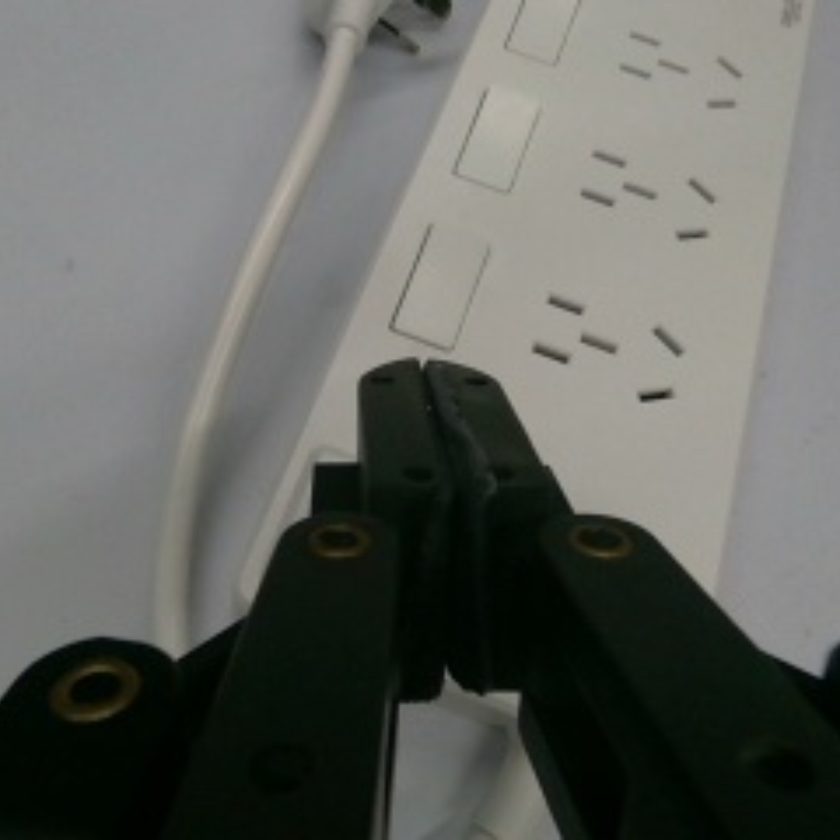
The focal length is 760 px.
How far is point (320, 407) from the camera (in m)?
0.148
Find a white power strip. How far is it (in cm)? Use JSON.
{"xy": [575, 267], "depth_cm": 16.7}
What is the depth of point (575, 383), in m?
0.156
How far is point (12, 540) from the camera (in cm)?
15.8
